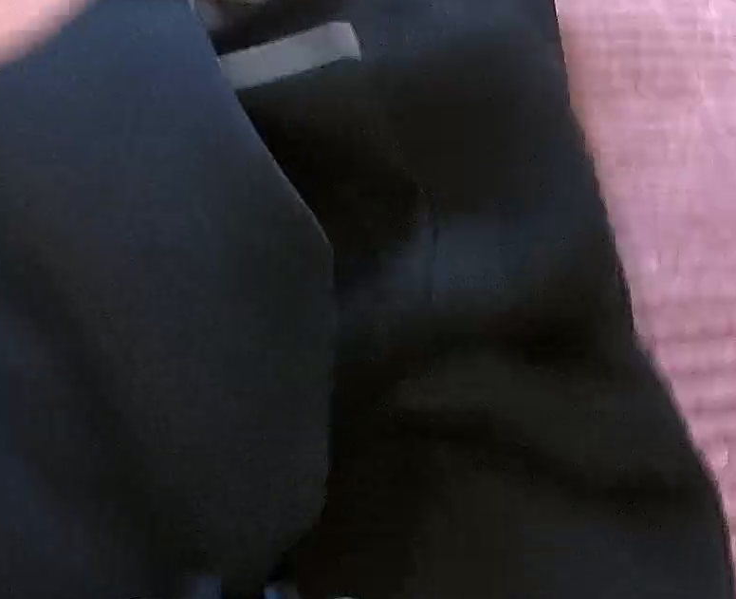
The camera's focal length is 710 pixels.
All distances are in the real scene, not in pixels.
dist point (x=523, y=398) to point (x=350, y=462): 50 mm
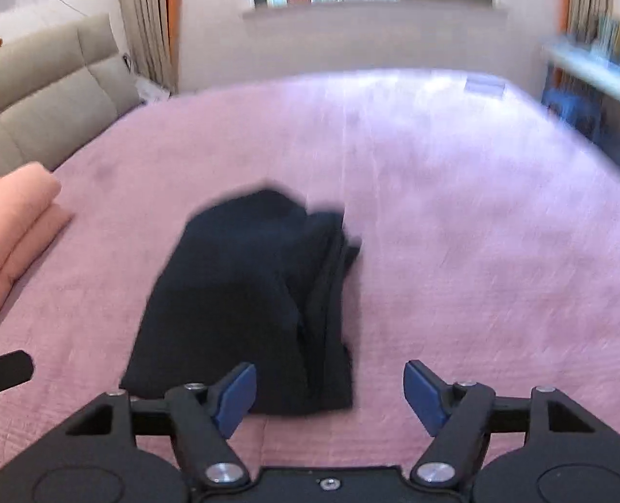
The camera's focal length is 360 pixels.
dist point (x=506, y=157) to point (x=162, y=375): 805 mm
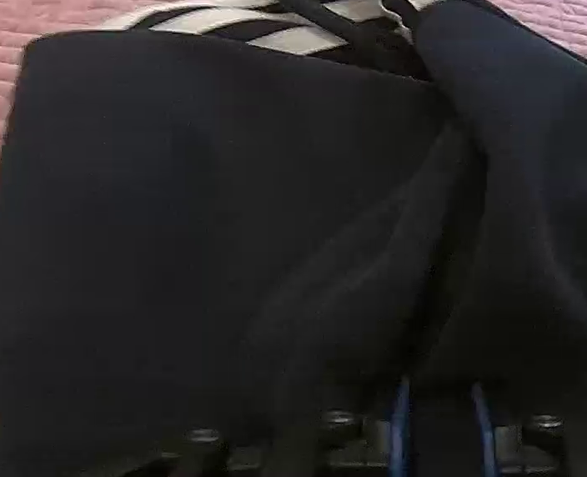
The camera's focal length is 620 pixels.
dist point (x=459, y=367) to point (x=519, y=470): 40 mm
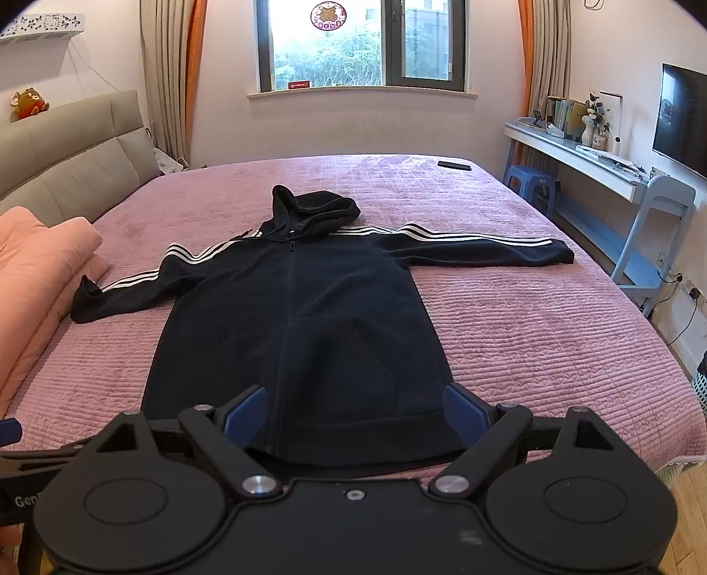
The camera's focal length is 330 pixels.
dist point (x=352, y=142) to point (x=264, y=158): 653 mm
